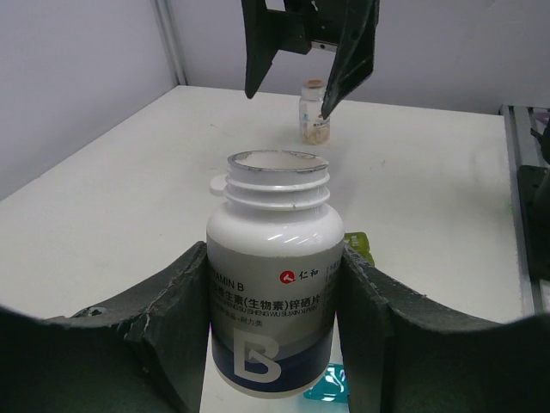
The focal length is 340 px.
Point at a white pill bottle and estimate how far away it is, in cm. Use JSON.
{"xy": [276, 237], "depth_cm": 10.4}
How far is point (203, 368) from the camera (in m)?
0.122
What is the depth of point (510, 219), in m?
0.397
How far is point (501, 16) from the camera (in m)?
0.540
